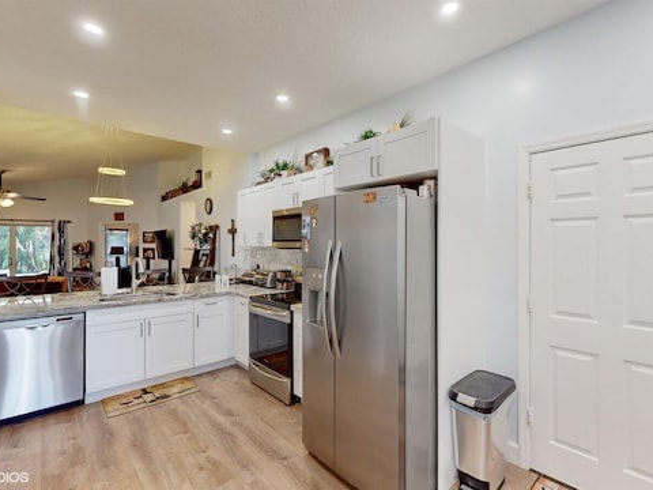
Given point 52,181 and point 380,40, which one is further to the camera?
point 52,181

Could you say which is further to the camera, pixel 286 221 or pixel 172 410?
pixel 286 221

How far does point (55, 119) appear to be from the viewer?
16.7ft

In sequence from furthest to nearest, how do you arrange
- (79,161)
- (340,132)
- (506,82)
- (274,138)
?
(79,161) > (274,138) > (340,132) > (506,82)

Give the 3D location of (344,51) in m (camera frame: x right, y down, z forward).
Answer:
(0.14, -1.36, 2.52)

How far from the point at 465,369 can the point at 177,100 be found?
332 centimetres

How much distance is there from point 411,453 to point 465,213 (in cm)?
148

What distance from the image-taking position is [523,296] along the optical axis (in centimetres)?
229

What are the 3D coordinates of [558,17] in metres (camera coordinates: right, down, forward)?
(1.39, -1.37, 2.06)

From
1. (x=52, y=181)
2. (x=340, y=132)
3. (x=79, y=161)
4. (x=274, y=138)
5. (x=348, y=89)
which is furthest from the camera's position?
(x=52, y=181)

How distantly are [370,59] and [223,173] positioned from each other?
4.14 m

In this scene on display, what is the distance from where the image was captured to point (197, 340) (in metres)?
4.07

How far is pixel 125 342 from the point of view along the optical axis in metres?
3.60

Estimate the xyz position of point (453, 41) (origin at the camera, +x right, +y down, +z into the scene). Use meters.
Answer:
(0.85, -1.35, 2.33)

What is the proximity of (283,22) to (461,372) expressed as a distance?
2474mm

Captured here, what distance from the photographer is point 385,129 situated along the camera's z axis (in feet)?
10.7

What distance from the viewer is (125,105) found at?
3.52 meters

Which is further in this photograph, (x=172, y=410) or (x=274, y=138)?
(x=274, y=138)

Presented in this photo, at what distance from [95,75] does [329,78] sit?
1826 millimetres

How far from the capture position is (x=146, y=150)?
23.7 ft

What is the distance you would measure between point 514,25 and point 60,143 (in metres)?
6.93

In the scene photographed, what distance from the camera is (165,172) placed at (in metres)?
8.77

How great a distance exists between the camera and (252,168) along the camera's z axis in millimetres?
5348
